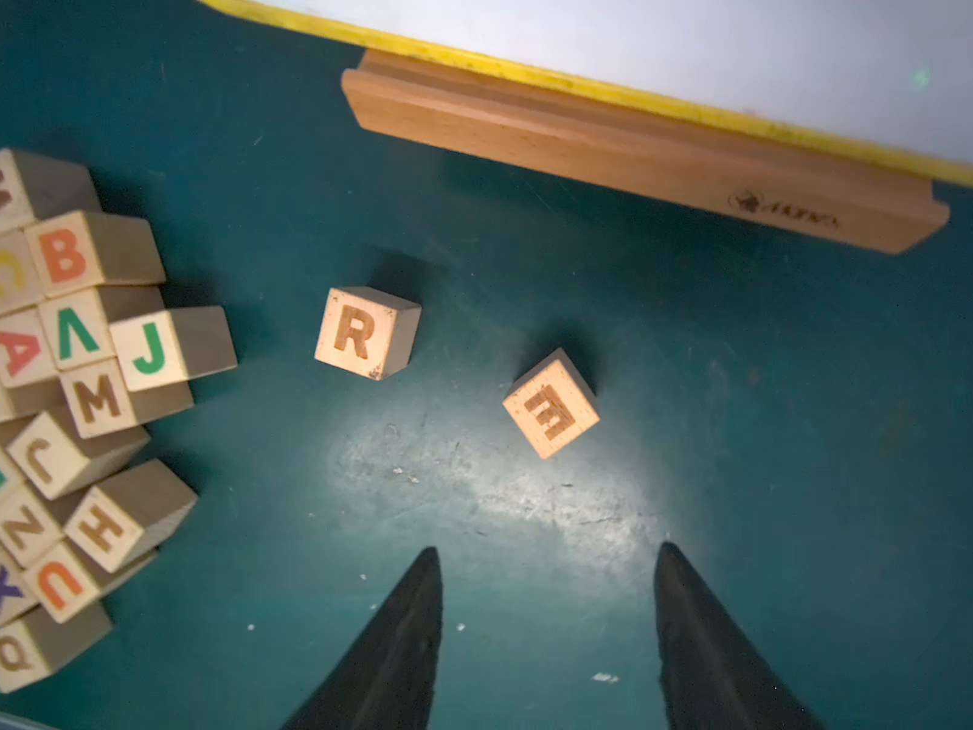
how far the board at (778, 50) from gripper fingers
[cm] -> 15.3 centimetres.
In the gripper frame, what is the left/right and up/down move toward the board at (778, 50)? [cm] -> 6.7 centimetres to the right, 10.8 centimetres up.
